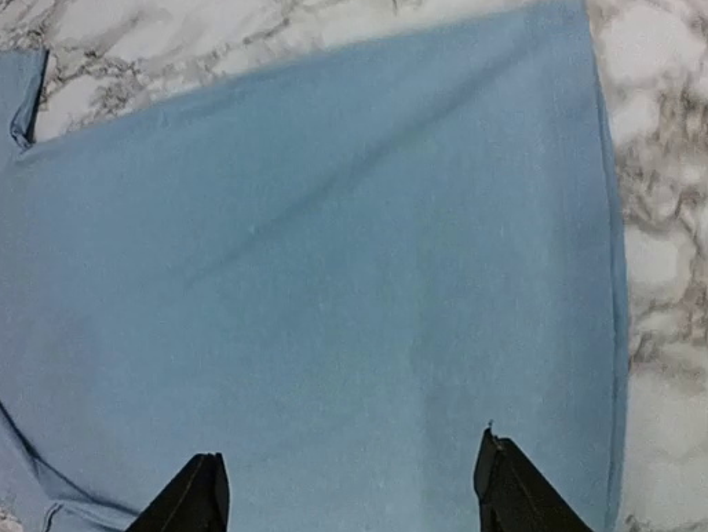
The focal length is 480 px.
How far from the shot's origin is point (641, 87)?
0.603ft

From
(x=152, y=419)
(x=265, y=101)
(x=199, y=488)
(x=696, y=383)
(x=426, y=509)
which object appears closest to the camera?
(x=199, y=488)

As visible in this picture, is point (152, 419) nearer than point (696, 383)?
No

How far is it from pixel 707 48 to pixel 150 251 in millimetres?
331

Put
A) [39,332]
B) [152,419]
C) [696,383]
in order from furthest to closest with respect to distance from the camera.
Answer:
[39,332] > [152,419] > [696,383]

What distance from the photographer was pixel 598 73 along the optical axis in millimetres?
190

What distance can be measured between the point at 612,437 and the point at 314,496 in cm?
15.9

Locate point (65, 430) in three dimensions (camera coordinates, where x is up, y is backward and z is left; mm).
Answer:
(-134, -313, 226)

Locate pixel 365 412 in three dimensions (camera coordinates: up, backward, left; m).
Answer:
(-0.074, -0.233, -0.006)

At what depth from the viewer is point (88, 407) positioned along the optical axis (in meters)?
0.301

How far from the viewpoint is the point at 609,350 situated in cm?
19.5

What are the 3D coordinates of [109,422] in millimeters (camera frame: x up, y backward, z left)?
(-113, -294, 172)

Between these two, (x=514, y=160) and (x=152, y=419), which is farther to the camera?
(x=152, y=419)

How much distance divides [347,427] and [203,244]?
12.9cm

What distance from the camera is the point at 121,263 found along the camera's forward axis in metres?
0.284

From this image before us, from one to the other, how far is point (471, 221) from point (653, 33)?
133 mm

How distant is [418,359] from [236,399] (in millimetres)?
107

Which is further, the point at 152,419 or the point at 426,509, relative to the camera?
the point at 152,419

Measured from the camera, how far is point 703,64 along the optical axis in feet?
0.563

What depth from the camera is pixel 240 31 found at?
249mm

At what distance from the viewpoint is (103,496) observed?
0.302m

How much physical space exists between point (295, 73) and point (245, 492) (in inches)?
9.51

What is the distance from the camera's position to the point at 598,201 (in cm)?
19.4
